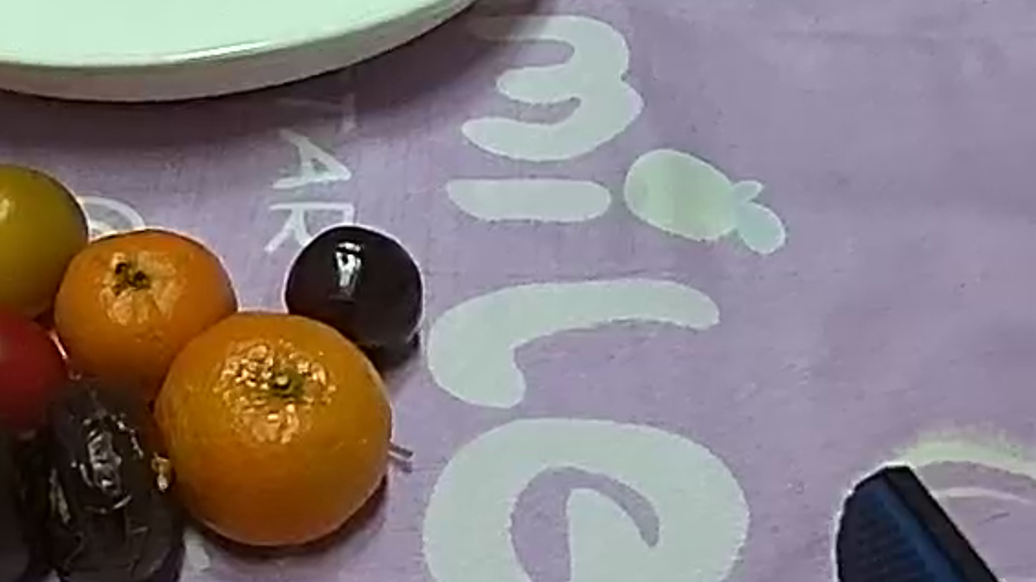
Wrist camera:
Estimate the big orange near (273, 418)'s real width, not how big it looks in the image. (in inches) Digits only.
1.7
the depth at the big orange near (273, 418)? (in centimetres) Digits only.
20.3
